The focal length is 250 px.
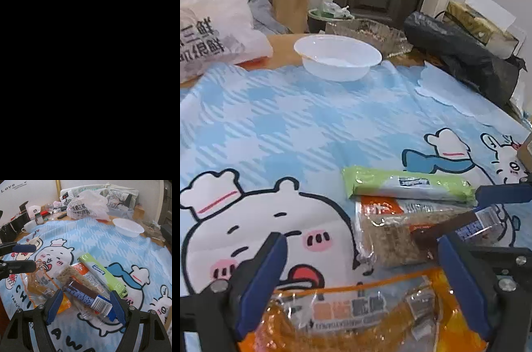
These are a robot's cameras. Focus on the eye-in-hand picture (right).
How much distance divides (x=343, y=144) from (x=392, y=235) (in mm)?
123

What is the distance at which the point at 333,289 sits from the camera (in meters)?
0.161

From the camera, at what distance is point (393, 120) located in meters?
0.315

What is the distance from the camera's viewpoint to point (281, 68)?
0.356 meters

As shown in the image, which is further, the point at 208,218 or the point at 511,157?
the point at 511,157

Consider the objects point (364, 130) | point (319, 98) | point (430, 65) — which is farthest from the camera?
point (430, 65)

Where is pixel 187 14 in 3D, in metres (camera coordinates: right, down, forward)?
(-0.211, -0.196, 0.203)

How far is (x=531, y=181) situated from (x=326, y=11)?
55.01 inches

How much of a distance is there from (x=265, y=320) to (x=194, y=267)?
0.068m

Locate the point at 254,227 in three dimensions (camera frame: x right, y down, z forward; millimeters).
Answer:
(-81, 41, 182)

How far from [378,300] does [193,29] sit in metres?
0.352

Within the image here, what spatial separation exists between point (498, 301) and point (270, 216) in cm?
17.2

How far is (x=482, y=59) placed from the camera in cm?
36.9

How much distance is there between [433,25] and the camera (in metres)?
0.394

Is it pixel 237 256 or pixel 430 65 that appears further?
pixel 430 65

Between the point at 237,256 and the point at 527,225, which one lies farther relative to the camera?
the point at 527,225

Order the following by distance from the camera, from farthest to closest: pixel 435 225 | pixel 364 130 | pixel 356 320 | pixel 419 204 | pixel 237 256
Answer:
pixel 364 130 > pixel 419 204 > pixel 435 225 > pixel 237 256 > pixel 356 320

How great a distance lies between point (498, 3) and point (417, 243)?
2.009m

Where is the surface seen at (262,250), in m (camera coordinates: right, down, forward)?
(-0.041, 0.032, 0.099)

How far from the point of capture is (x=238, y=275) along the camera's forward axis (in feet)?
0.269

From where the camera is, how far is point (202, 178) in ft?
0.653

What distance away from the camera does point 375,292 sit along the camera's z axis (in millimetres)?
158

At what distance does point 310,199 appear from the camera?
8.33 inches
